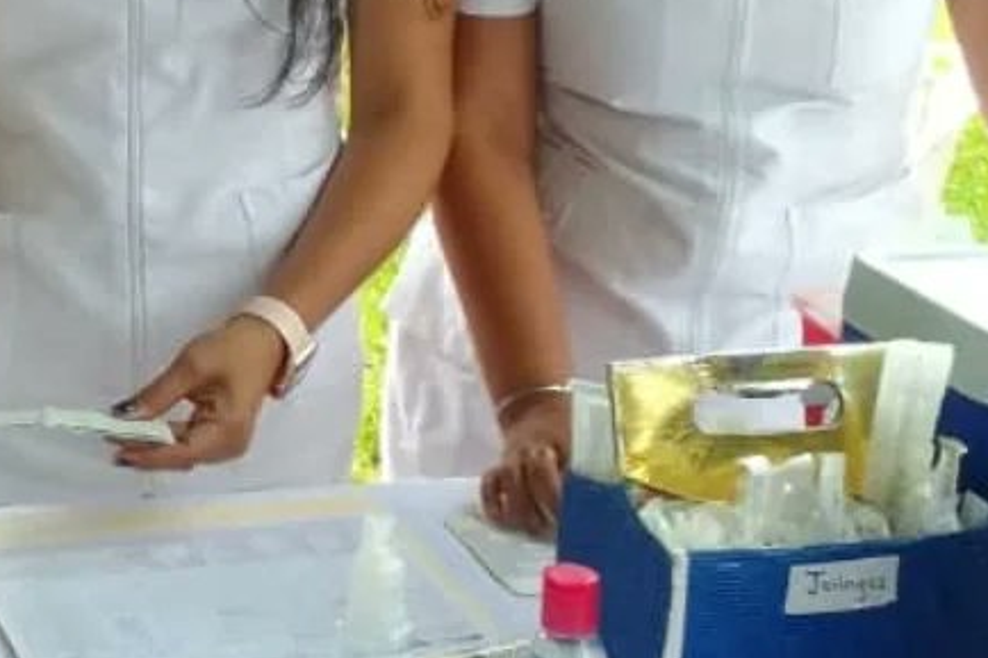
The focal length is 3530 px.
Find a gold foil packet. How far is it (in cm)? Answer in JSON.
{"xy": [743, 415], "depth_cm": 174.6}
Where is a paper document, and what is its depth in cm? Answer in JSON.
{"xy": [194, 599], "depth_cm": 191.8}
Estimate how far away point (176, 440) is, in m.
2.018
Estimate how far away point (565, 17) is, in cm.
221.3
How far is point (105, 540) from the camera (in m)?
1.994
